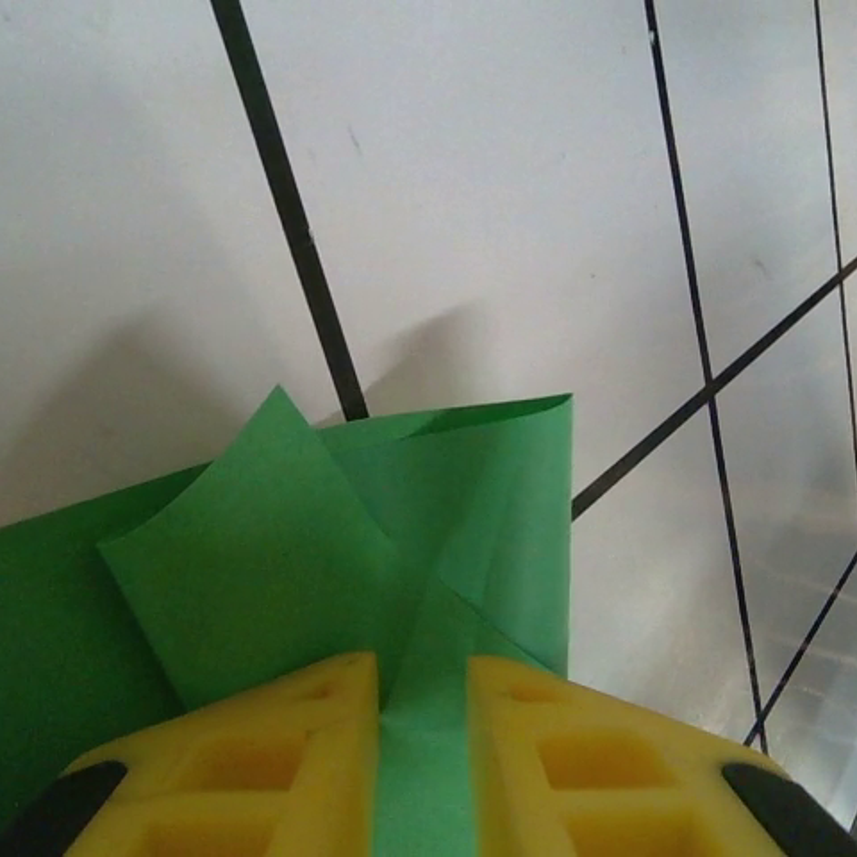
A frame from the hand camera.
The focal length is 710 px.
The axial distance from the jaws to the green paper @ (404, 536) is 0.9 centimeters.
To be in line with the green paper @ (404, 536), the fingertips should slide 0.2 centimeters to the left.
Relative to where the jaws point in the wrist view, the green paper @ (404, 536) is 1.8 centimeters up.
